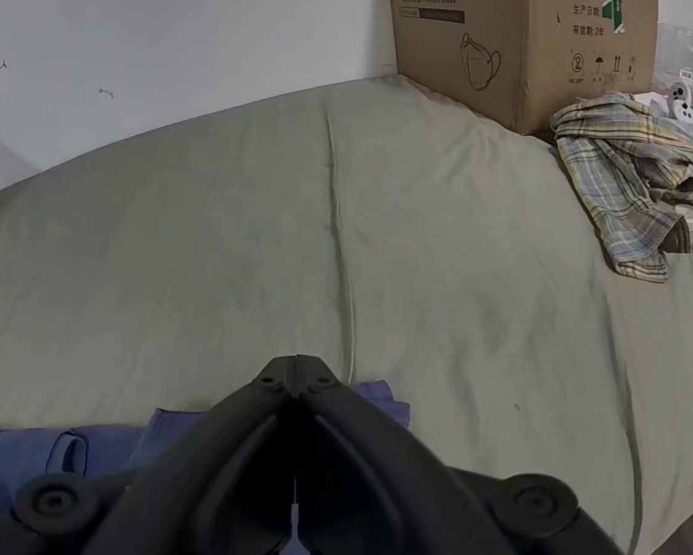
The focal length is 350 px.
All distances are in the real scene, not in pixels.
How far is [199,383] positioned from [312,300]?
13.5 cm

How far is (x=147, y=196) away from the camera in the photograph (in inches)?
21.52

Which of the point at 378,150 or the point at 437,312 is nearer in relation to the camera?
the point at 437,312

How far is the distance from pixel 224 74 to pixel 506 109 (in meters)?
0.77

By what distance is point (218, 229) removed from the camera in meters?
0.45

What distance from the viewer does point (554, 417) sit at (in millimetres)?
236

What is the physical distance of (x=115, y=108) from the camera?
0.79m

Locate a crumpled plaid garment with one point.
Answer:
(621, 177)

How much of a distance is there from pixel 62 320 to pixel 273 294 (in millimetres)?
281

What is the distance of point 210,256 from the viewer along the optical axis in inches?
16.08

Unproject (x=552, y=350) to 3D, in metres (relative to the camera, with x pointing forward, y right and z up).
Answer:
(0.277, 0.183, -0.071)

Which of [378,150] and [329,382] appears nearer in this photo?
[329,382]

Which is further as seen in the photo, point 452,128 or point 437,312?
point 452,128

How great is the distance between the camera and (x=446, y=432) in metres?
0.24

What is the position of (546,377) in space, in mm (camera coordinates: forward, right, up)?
(261, 169, -89)

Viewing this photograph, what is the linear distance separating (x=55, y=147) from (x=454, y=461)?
4.140ft

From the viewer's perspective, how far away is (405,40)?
86.0 centimetres

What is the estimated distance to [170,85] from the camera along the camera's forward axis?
0.81 m
